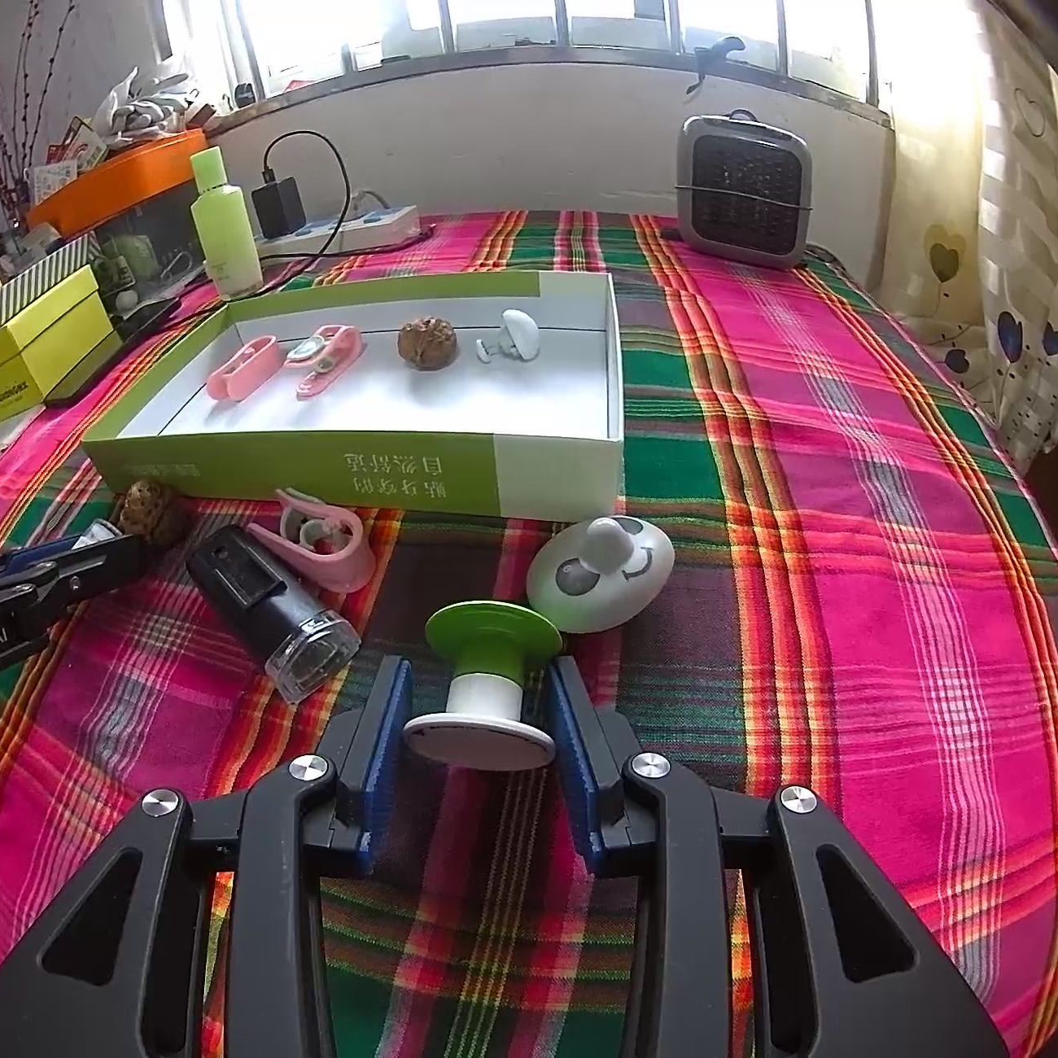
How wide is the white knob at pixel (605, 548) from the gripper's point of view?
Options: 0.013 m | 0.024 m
0.013 m

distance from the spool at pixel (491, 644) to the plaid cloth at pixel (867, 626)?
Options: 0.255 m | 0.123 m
0.123 m

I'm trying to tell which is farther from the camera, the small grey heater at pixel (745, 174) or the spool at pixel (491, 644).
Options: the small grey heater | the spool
the small grey heater

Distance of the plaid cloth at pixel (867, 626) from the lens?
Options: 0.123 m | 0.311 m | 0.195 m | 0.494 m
0.123 m

